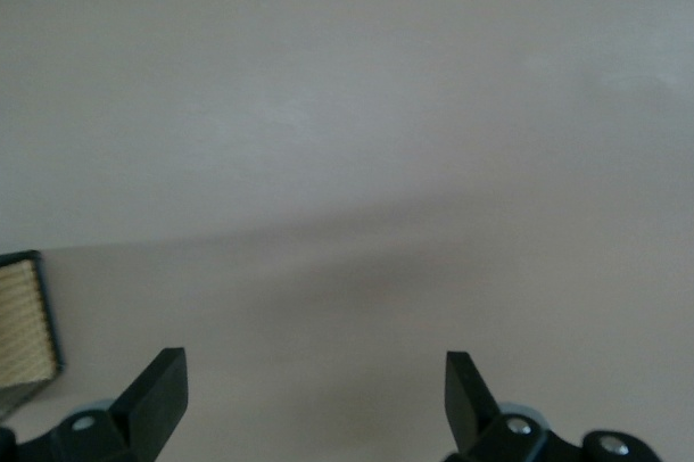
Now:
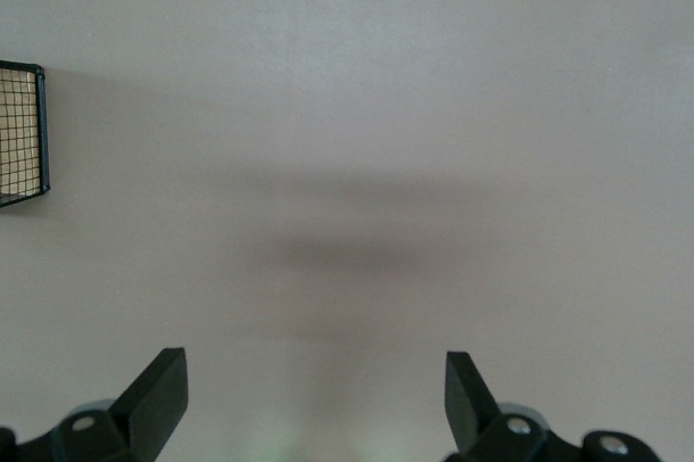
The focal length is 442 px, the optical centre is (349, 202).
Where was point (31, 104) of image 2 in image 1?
[34, 290]
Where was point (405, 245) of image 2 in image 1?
[424, 322]
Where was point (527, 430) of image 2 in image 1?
on the gripper
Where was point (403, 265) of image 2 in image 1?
[428, 342]
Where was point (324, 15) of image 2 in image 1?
[292, 134]
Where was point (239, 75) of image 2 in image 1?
[227, 208]
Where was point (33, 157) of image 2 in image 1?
[46, 340]
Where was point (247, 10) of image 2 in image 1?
[220, 149]
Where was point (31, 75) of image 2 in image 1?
[29, 263]
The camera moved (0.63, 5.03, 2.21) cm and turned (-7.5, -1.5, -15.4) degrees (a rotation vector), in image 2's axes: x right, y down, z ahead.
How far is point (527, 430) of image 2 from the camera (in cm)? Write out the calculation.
Same point in image 1: it moves with the camera, so can't triangulate
Depth ~ 10.2 cm
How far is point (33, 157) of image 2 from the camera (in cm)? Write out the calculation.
Same point in image 1: (46, 340)
Lens distortion: small
Without the rotation = (46, 340) rotated by (7.5, 1.5, 15.4) degrees = (51, 198)
Disparity in y = 198 - 157 = 41 px
Pixels from centre = 198 - 202 = -4 px
Depth = (focal length * move down - pixels from centre * move ahead) / disparity = (442 * 5.03 - (-4) * 2.21) / 41 = (2223.26 - (-8.84)) / 41 = 2232.1 / 41 = 54.4 cm
